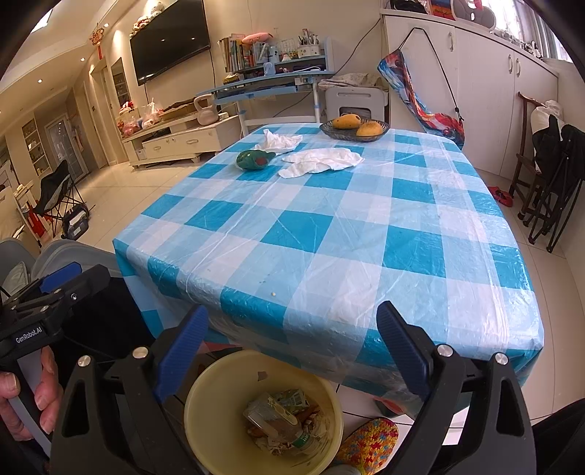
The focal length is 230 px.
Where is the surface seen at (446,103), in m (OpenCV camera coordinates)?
(0.833, -0.765, 0.818)

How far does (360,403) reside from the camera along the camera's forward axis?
40.6 cm

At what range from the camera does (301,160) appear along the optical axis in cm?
33.1

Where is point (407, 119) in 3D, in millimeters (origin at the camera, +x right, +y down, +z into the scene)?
(642, -702, 993)

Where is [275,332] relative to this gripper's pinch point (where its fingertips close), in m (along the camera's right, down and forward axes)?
(-0.013, 0.028, 0.029)

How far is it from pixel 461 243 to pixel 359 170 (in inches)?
6.96

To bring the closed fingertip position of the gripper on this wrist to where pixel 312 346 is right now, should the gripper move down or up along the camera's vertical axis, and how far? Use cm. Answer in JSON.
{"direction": "down", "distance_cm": 3.5}

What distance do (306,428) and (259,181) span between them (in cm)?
46.1

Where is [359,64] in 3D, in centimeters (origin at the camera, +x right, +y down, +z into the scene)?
(42.6, -115.6, 104.0)

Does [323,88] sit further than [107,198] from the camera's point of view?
No

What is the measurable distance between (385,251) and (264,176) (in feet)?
0.671

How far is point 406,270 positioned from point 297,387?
36.0 centimetres

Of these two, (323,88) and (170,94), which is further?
(170,94)

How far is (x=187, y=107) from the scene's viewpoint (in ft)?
4.622

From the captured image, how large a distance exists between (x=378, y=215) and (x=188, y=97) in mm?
2254

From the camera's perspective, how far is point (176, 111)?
1498 millimetres

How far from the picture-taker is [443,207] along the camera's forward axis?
0.684 feet

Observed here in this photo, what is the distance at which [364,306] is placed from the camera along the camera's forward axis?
0.140m

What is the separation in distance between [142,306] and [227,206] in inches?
7.66

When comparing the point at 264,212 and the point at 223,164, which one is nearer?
the point at 264,212

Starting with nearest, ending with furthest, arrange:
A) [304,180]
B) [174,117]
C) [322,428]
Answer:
[304,180], [322,428], [174,117]

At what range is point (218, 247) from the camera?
0.204 m

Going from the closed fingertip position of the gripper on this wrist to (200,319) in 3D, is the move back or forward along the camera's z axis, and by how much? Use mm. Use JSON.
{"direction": "back", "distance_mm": 35}

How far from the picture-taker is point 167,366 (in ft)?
0.201

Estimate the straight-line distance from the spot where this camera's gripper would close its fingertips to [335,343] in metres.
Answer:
0.039

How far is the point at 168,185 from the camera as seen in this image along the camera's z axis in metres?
1.461

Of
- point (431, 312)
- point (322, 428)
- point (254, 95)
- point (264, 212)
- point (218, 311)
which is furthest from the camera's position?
point (254, 95)
